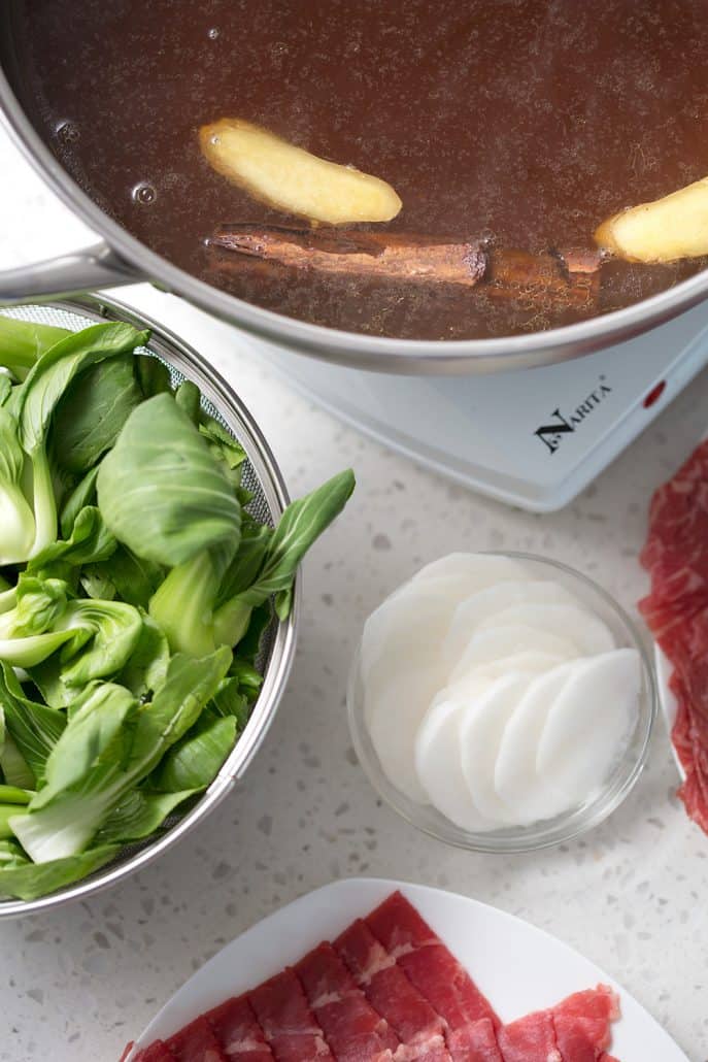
1. What is the depth value of the white daikon slice at x=525, y=750?
74.2 centimeters
2. What is the depth value of the ginger slice at x=295, y=175?
64.0 centimeters
3. What is the depth value of the clear glass bowl?
75.9 centimeters
4. What is the depth value of the marbled red meat slice at x=429, y=963?
76.2 centimeters
5. What is the depth value of the cinnamon stick?
64.1 centimeters
6. Give me the longest visible dimension of the ginger slice at x=295, y=175.
7.2 centimeters
7. Do you know how wide the ginger slice at x=295, y=175 is?
2.2 centimeters
